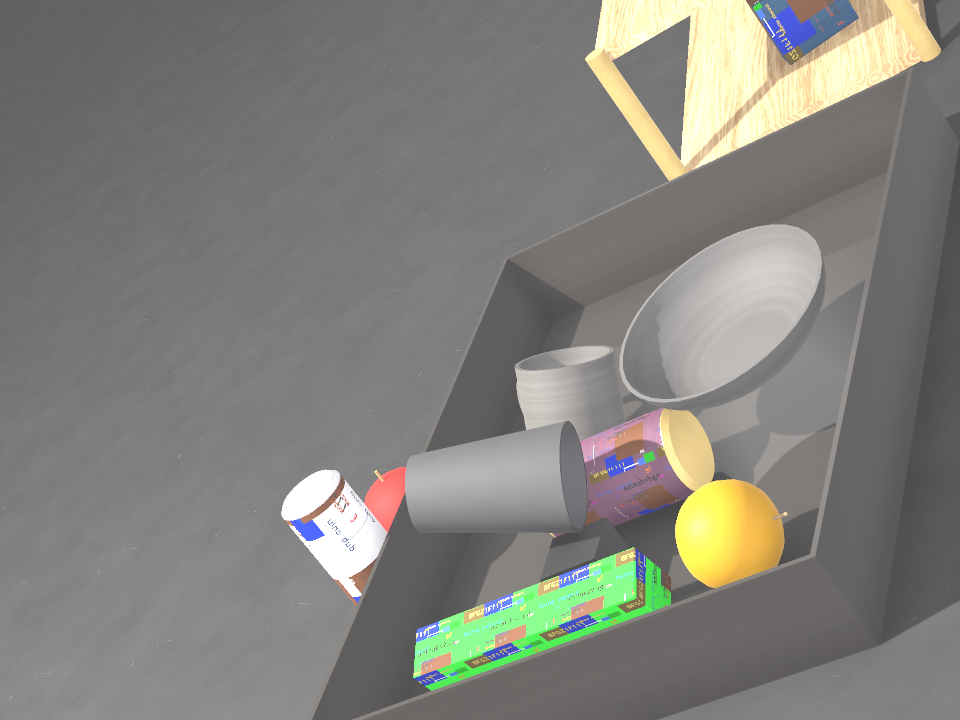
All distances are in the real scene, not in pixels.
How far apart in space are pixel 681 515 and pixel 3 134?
286.3 centimetres

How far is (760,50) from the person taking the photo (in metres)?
2.262

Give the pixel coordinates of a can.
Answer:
(645, 465)

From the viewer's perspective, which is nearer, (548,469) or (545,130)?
(548,469)

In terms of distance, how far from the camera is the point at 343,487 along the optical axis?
1745 mm

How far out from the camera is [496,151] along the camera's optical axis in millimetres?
2532

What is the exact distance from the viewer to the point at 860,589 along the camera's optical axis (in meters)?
1.422

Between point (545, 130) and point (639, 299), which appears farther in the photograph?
point (545, 130)

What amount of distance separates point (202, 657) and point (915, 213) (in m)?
0.693

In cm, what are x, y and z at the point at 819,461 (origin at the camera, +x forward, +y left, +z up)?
(161.8, -23.1, -6.9)

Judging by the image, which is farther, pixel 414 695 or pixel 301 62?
pixel 301 62

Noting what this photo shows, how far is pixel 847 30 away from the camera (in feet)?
7.122

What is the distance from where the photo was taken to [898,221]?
170.5 centimetres

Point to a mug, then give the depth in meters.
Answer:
(571, 389), 1.741 meters

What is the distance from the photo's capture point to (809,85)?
2.122 meters

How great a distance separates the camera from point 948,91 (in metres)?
1.971

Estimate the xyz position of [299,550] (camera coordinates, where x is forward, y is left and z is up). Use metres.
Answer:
(2.024, 0.154, -0.162)

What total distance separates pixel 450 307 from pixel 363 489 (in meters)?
0.277

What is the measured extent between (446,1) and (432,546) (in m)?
1.463
